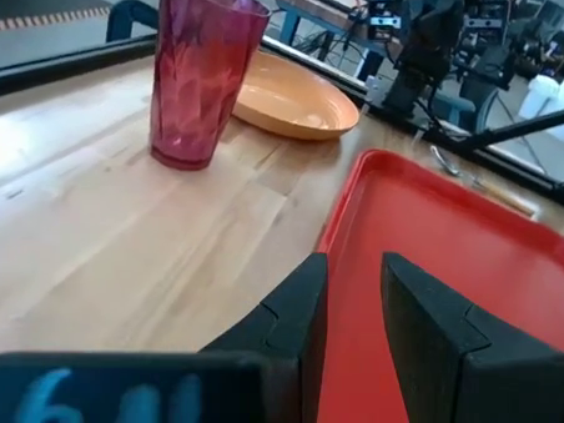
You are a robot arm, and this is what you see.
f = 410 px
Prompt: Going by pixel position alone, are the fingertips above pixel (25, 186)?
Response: no

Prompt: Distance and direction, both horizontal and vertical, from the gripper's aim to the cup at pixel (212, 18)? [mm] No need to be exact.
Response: 95 left, 82 up

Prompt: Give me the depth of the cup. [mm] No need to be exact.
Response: 307

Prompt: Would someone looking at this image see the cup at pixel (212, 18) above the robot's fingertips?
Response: yes

